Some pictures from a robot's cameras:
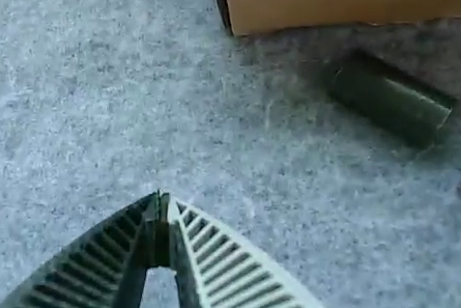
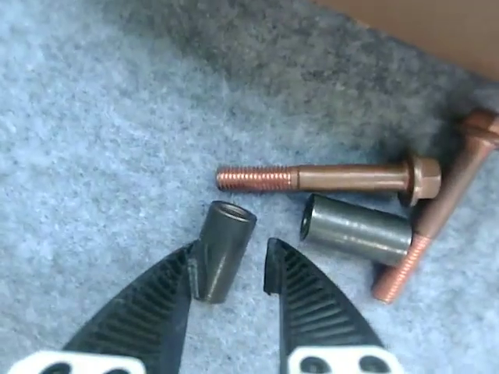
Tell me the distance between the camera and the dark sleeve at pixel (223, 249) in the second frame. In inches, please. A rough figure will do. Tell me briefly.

Somewhere near 5 inches.

